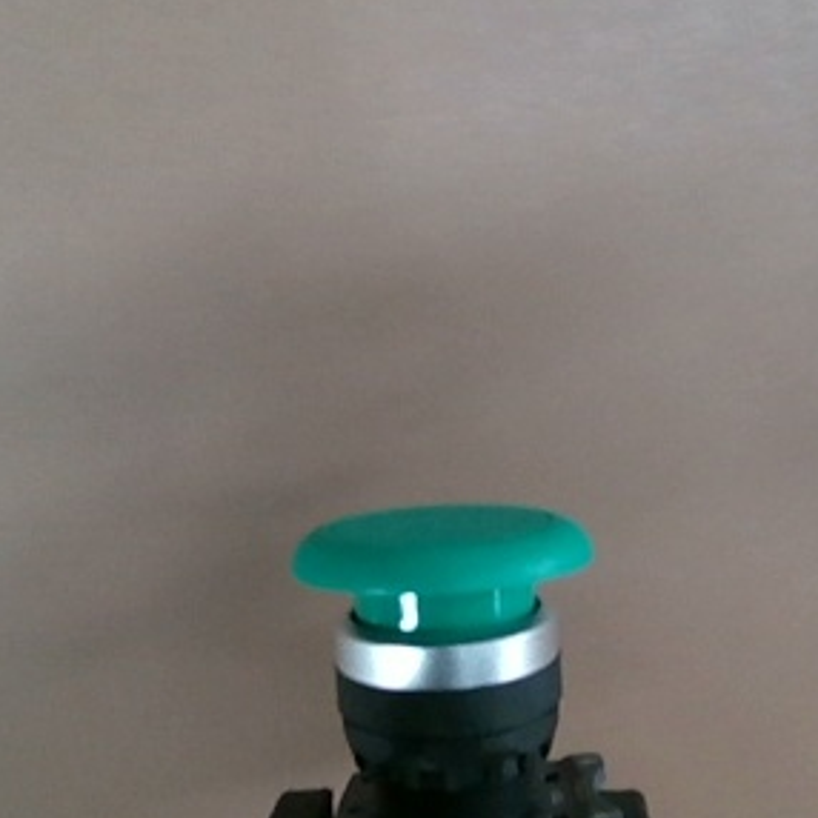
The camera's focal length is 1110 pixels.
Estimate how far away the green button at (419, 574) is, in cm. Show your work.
Actual size ≈ 3.6 cm
Edge pixels: (296, 574), (570, 574)
Size in the image = 570 - 296 = 274 px
Distance = focal length × actual size / size in the image = 1110 × 3.6 / 274 = 14.6 cm
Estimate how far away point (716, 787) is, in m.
0.31
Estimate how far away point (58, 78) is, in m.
0.26
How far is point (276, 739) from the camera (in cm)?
30.7
